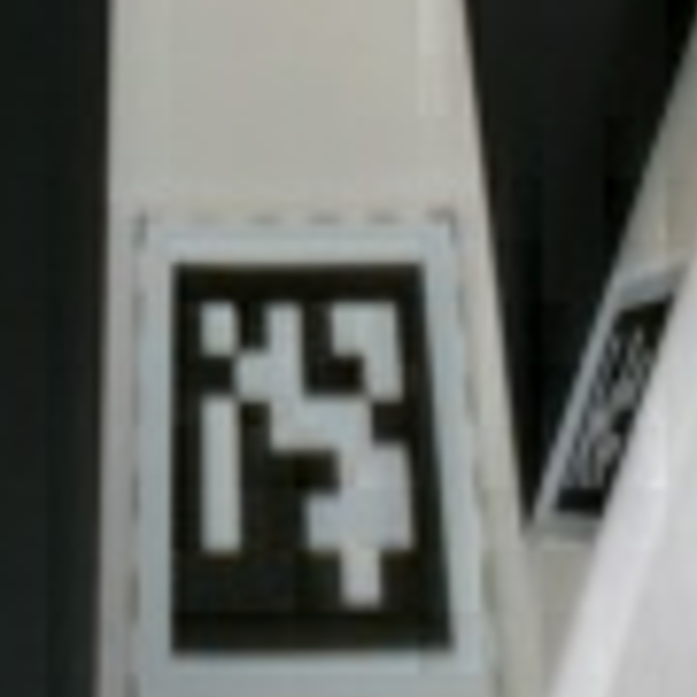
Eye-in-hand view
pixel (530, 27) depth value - 19.4 cm
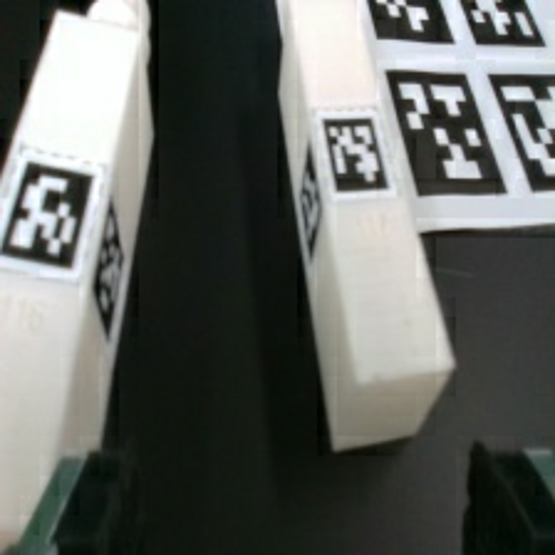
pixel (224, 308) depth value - 14.6 cm
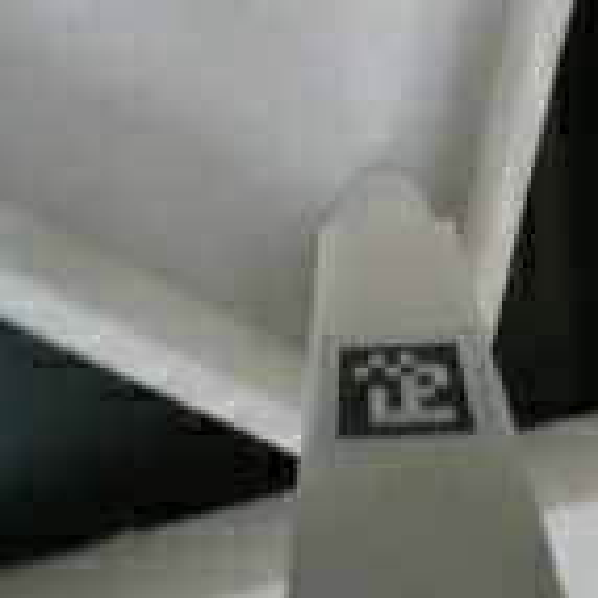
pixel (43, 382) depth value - 20.1 cm
